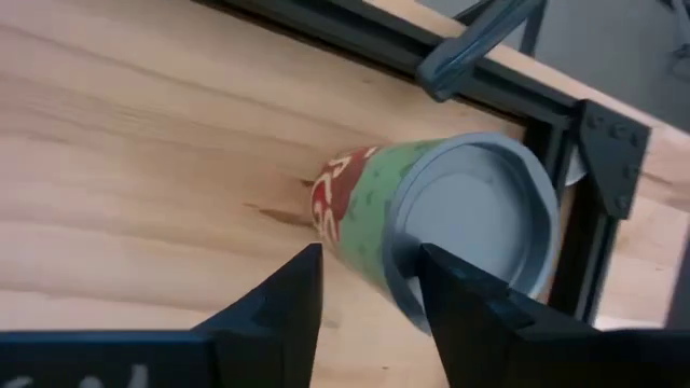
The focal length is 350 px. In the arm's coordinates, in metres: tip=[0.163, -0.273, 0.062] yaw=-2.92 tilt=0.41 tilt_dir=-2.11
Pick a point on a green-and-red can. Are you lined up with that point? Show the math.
Green-and-red can: pixel (432, 220)
Going straight down, the gripper lands at: (375, 256)
Offset right in the image ≈ 0.019 m
Offset up in the image ≈ 0.011 m
Image right, in the arm's axes = (cos(yaw), sin(yaw)) = (cos(-2.92), sin(-2.92)) = (-0.976, -0.220)
Image up, in the arm's axes = (-sin(yaw), cos(yaw)) = (0.220, -0.976)
Move = offset right × image right + offset up × image up = 0.019 × (-0.976, -0.220) + 0.011 × (0.220, -0.976) = (-0.016, -0.015) m
Target = tip + move = (0.163, -0.273) + (-0.016, -0.015) = (0.147, -0.288) m
Distance to move = √((-0.016)² + (-0.015)²) = 0.022 m
Lined up (within 0.02 m)? 0.022 ≥ 0.02, so no
